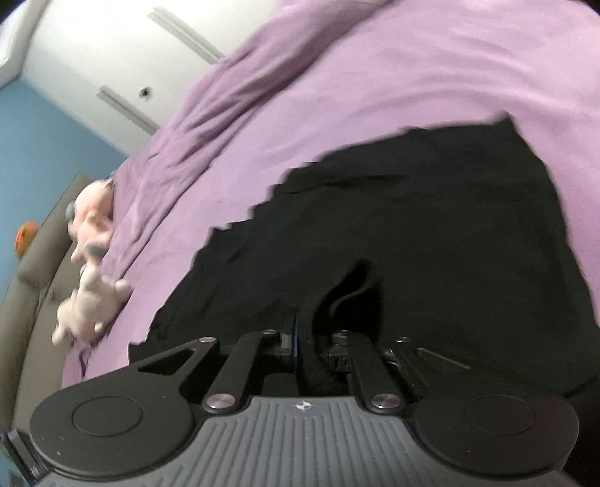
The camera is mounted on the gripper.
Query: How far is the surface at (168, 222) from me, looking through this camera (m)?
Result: About 0.649 meters from the camera.
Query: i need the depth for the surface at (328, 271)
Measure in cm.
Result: Roughly 17.2 centimeters.
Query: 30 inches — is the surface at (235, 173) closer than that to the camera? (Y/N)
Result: Y
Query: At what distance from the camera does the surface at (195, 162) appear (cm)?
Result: 65.3 centimeters or so.
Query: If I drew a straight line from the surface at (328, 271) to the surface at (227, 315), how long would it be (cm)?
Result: Roughly 11.1 centimeters in a straight line.
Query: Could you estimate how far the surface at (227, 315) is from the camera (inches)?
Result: Somewhere near 9.2 inches.
